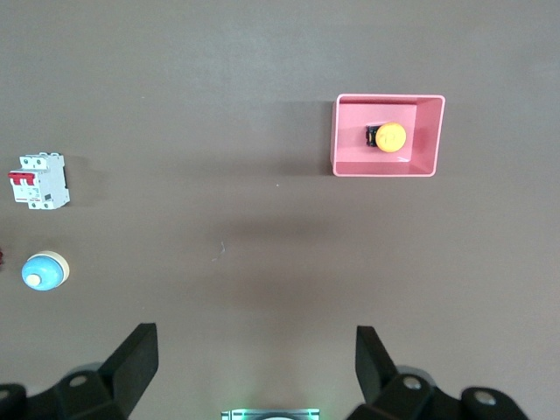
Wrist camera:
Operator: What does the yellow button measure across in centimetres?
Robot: ~3.9 centimetres
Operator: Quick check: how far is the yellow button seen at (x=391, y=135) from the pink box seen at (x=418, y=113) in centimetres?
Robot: ~10.1 centimetres
